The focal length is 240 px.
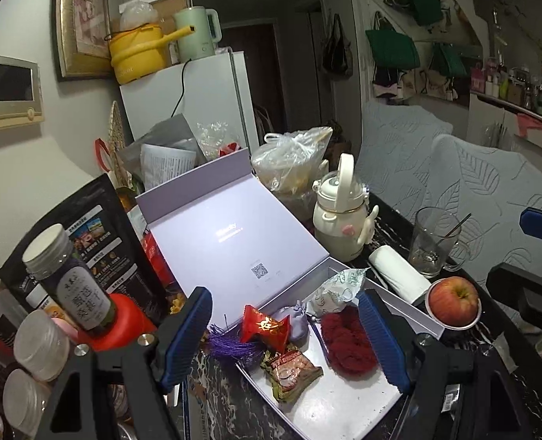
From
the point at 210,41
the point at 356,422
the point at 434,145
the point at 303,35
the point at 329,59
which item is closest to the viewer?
the point at 356,422

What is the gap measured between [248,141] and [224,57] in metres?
0.381

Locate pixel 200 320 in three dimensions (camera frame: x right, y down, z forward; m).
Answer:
(-0.031, 0.044, 0.097)

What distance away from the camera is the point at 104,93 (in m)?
0.699

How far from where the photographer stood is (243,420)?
234 mm

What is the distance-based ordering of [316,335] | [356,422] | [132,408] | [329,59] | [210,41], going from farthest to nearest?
[329,59] → [210,41] → [316,335] → [356,422] → [132,408]

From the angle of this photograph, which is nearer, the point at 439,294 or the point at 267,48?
the point at 439,294

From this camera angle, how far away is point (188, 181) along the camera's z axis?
394 mm

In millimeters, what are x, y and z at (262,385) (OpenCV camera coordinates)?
(-14, 224, 272)

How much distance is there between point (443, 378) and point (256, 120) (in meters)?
1.059

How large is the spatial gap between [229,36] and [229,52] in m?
2.932

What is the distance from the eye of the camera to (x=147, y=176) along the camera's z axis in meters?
0.497

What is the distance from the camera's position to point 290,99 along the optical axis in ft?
11.427

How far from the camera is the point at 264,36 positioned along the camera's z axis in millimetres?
2920

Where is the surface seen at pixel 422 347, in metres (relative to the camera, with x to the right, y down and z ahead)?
(0.052, 0.044, 0.062)

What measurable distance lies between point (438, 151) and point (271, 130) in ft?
2.538

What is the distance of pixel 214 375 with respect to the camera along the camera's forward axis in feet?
0.971

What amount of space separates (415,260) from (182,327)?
407mm

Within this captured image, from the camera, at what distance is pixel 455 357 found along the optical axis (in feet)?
0.184

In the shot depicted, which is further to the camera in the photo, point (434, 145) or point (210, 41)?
point (210, 41)

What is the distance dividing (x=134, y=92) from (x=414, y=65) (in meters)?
1.926

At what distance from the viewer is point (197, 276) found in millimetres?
337

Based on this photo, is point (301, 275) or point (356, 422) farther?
point (301, 275)
